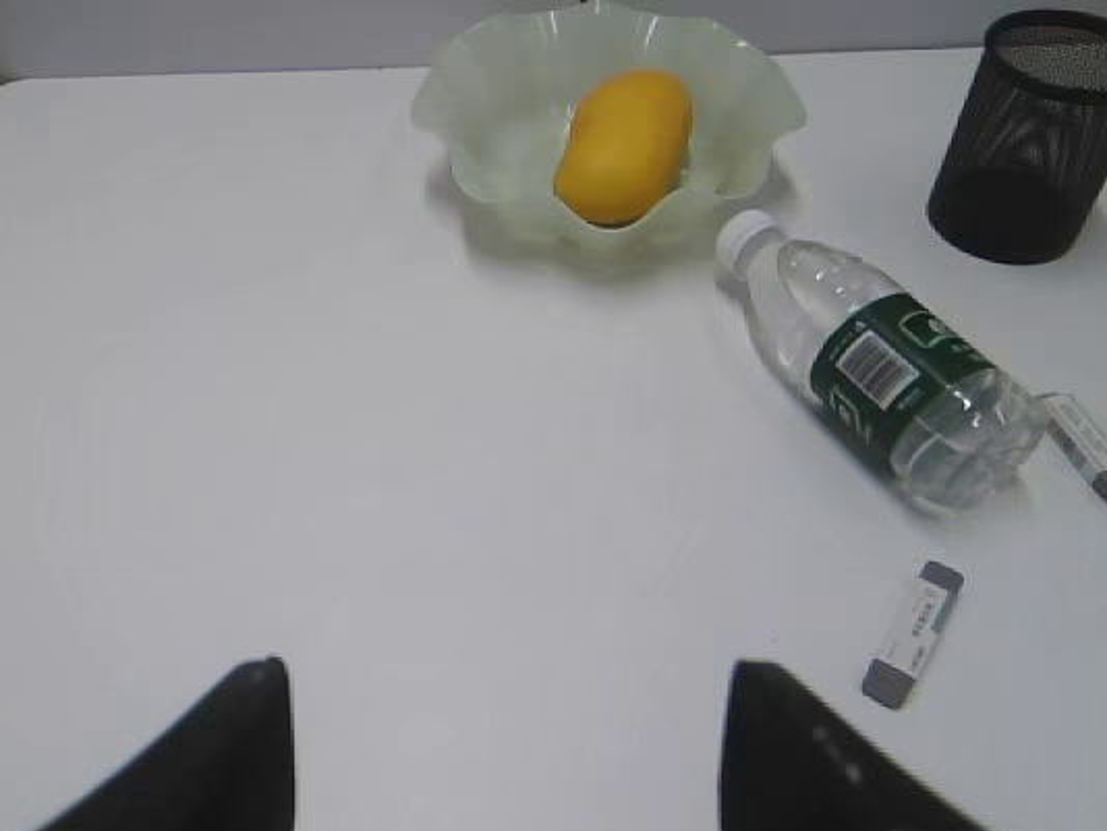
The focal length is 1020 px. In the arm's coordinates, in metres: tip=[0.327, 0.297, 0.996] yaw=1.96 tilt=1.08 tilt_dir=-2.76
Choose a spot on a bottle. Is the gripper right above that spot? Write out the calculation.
Bottle: pixel (850, 342)
Where the gripper would land: below the picture
Gap right in the picture ≈ 0.155 m
Gap up in the picture ≈ 0.275 m
Picture right, in the arm's axes = (cos(yaw), sin(yaw)) = (cos(1.96), sin(1.96)) = (-0.379, 0.925)
Picture up, in the arm's axes = (-sin(yaw), cos(yaw)) = (-0.925, -0.379)
Move = gap right × picture right + gap up × picture up = 0.155 × (-0.379, 0.925) + 0.275 × (-0.925, -0.379) = (-0.313, 0.039) m
Goal = tip + move = (0.327, 0.297) + (-0.313, 0.039) = (0.014, 0.336) m
Distance to move = √((-0.313)² + 0.039²) = 0.315 m
Lined up (within 0.02 m)? 0.315 ≥ 0.02, so no
